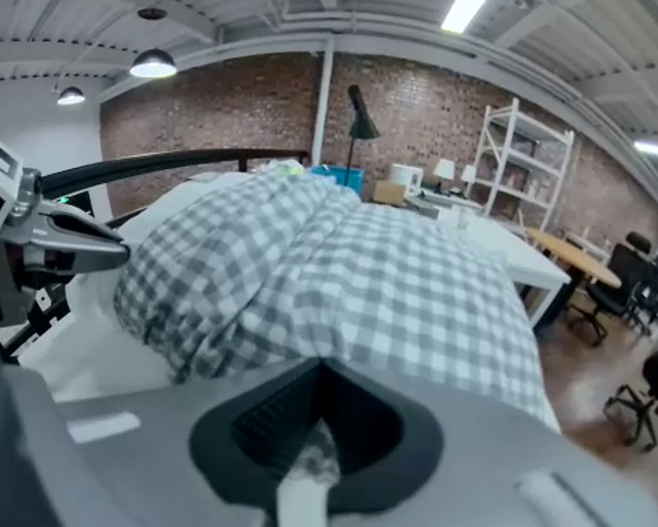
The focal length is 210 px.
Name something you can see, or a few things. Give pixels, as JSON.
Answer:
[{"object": "pillowcase", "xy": [361, 275]}]

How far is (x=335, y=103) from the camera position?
2348 mm

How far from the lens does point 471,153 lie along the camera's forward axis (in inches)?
89.92

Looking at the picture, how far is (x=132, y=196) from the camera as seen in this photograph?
3.66m

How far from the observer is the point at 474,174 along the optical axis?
6.327 ft

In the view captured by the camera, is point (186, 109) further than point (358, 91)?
Yes

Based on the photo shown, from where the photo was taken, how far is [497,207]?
2516 millimetres

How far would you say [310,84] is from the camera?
2.27 meters

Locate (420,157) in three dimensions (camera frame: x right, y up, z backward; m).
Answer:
(1.225, 1.404, -2.466)

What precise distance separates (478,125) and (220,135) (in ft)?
12.41

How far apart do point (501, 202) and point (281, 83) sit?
3583 millimetres

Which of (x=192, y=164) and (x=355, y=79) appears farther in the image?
(x=355, y=79)

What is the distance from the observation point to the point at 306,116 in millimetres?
2489

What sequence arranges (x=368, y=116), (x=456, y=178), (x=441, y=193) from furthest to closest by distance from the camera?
(x=456, y=178)
(x=441, y=193)
(x=368, y=116)

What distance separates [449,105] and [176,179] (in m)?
4.67

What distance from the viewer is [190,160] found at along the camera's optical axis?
86.7cm

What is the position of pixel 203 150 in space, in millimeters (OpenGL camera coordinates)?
(-682, 614, -936)

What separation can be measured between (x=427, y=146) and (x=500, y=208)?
143.0 cm
